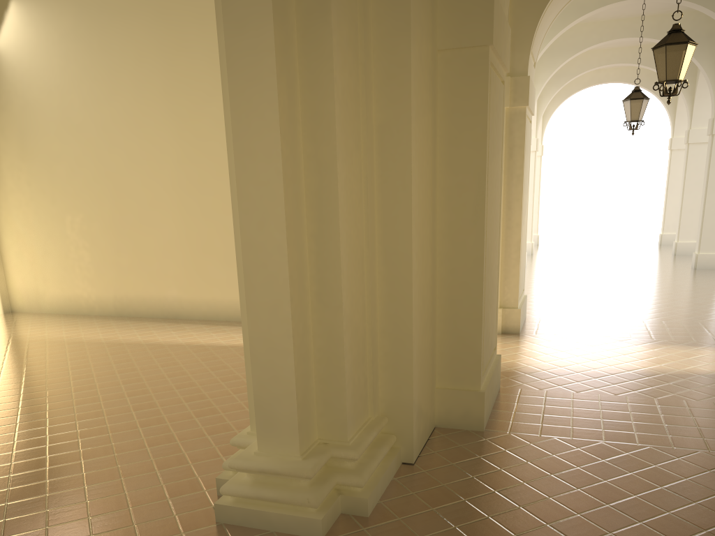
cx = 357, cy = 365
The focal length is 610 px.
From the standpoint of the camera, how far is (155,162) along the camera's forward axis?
11.7 meters

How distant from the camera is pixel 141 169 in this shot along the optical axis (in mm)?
11851

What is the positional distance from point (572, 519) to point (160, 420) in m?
4.46

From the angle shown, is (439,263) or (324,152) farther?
(439,263)

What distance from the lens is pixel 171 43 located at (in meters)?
11.0

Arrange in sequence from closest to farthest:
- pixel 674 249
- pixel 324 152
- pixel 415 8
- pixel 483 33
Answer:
pixel 324 152 < pixel 415 8 < pixel 483 33 < pixel 674 249

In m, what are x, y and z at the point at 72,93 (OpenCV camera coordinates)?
(-5.53, -5.30, 11.89)

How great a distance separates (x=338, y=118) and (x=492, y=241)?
267 centimetres

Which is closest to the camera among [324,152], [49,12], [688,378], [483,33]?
[324,152]

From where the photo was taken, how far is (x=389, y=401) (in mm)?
5428

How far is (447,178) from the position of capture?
5.71 m

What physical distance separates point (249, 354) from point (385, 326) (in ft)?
3.91

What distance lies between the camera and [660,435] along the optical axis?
19.7 ft

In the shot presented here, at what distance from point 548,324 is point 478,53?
252 inches

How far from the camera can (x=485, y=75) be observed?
538 cm

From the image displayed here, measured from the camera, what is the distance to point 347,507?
4687 mm

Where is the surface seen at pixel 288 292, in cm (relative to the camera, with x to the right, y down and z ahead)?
(-48, -50, 423)

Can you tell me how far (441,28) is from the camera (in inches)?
211

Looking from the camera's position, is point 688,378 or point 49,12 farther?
point 49,12

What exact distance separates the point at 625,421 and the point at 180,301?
8.96m

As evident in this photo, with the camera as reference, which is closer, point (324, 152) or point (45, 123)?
point (324, 152)

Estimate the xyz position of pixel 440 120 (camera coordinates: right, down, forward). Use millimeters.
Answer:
(764, -2245, 5597)

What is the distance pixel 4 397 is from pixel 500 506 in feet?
21.1
